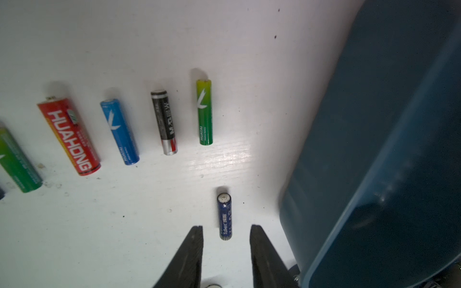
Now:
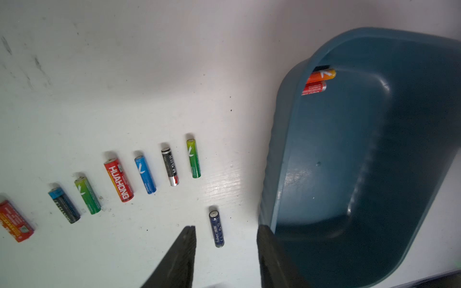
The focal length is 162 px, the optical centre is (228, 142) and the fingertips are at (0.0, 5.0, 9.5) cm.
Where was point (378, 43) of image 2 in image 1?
out of view
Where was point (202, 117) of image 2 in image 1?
[226, 42]
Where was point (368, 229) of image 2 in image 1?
[408, 223]
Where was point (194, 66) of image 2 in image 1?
out of view
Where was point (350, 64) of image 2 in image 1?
out of view
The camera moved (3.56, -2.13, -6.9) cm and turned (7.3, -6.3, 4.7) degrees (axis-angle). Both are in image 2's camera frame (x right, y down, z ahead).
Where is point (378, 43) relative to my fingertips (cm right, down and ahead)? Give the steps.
Match in image 1: out of view, so can't triangulate
Estimated depth ≈ 12.3 cm
Right of the camera ≈ 11.5 cm
Down from the camera ≈ -7.1 cm
From the fingertips = (right, down, depth) − fingertips = (11.5, -7.1, 12.3) − (0.0, 5.0, 9.5) = (11.5, -12.1, 2.8) cm
Between the fingers? no
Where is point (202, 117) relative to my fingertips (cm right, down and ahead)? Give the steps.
Match in image 1: (226, 42)
Lens distortion: small
Corrected for the turn = (226, 42) rotated by (-7.3, 6.3, -4.7) degrees = (237, 68)
Parallax in y = 68 − 117 = -49 px
Pixels from centre = 68 − 142 = -74 px
Depth = (focal length × move down − pixels from centre × move ahead) / parallax = (162 × (-2.13) − (-74) × (-6.9)) / (-49) = (-345.06 − 510.6) / (-49) = -855.66 / (-49) = 17.5 cm
Right of the camera = (x − centre x) × depth / focal length = (202 − 228) × 17.5 / 162 = -2.8 cm
Down from the camera = (y − centre y) × depth / focal length = (117 − 142) × 17.5 / 162 = -2.7 cm
From the fingertips = (right, down, depth) − fingertips = (-2.8, -2.7, 17.5) − (0.0, 5.0, 9.5) = (-2.8, -7.7, 8.0) cm
Between the fingers? no
